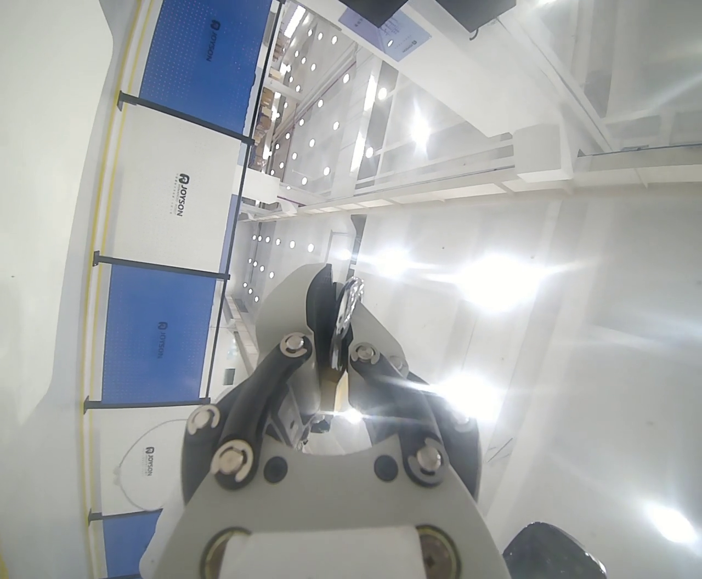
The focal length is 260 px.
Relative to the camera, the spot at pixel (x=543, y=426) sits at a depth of 2.99 meters.
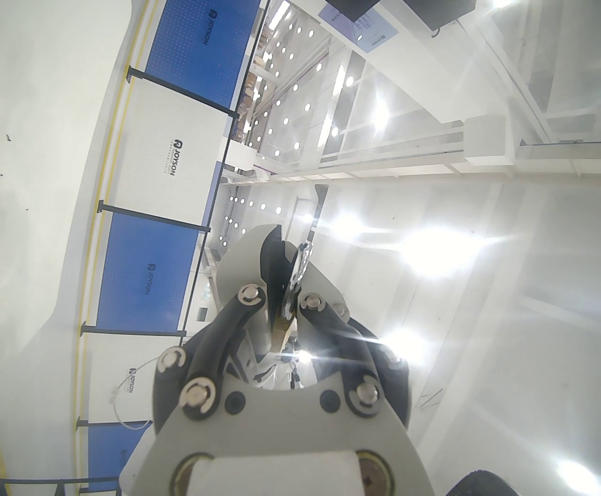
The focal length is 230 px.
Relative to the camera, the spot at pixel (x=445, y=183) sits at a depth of 3.81 meters.
